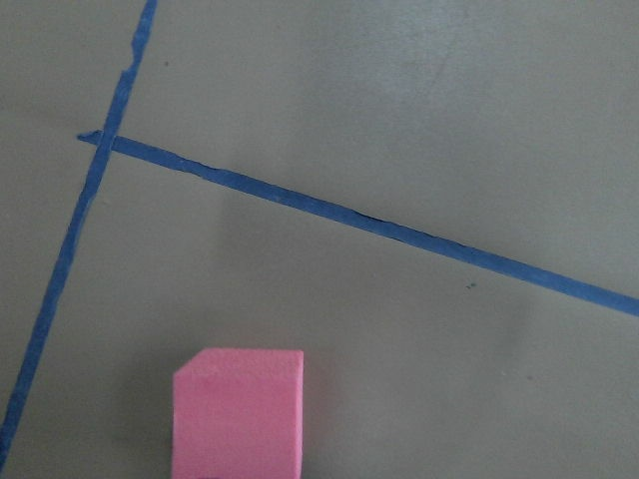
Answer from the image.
please estimate depth for the spot at pixel (249, 136)
Give it in centimetres. No need to be exact. Number only.
29
Give me the depth of the spot at pixel (498, 27). Give it in centimetres. No need to be exact. Number only.
29
How far is the spot at pixel (584, 141) from where the picture was taken? Give it in centimetres. No need to be exact. Number only.
29
From where this photo was taken, how far away is the spot at pixel (550, 291)? Give it in centimetres. No need to be exact. Number only.
28
How far away from the viewer does the spot at pixel (562, 277) sit? Give it in centimetres. No need to be exact. Number only.
28
Give me the range from the camera to the spot at pixel (418, 70). Give it in centimetres. No need to be exact. Number only.
29
What's the z-distance of the spot at pixel (367, 115) from the camera? Give it in centimetres. No need to be exact. Number only.
29
What distance is there between the spot at pixel (367, 115) and the spot at pixel (584, 141)? Give it in centimetres. No need to be exact. Number only.
14
